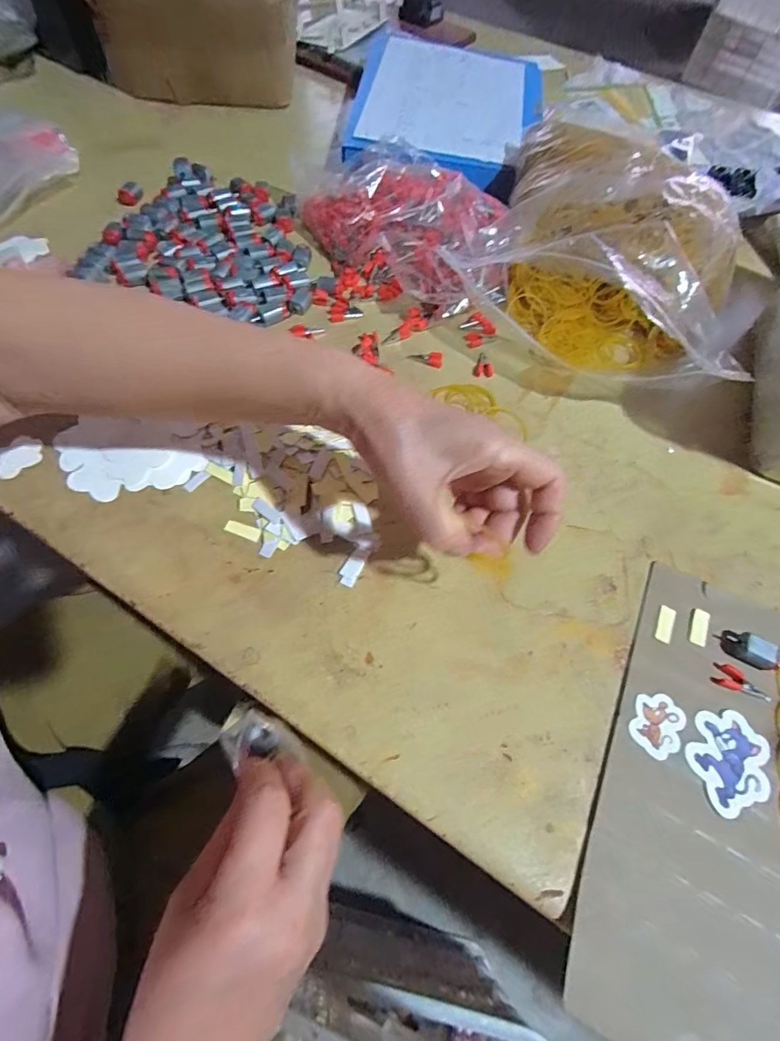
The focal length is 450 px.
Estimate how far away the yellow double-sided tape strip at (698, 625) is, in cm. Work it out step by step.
Opposite edges: (702, 610), (696, 645)
Actual size ≈ 2.7 cm
Size in pixels = √((702 - 696)² + (645 - 610)²) = 36 px
Distance = focal length × actual size / size in pixels = 450 × 2.7 / 36 = 33.8 cm
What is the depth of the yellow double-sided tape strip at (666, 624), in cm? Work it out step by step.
Opposite edges: (669, 607), (661, 642)
Actual size ≈ 2.7 cm
Size in pixels = √((669 - 661)² + (642 - 607)²) = 36 px
Distance = focal length × actual size / size in pixels = 450 × 2.7 / 36 = 33.8 cm
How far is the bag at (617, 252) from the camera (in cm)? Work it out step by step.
Opposite edges: (440, 252), (737, 250)
Actual size ≈ 31.0 cm
Size in pixels = √((737 - 440)² + (252 - 250)²) = 297 px
Distance = focal length × actual size / size in pixels = 450 × 31.0 / 297 = 47.0 cm
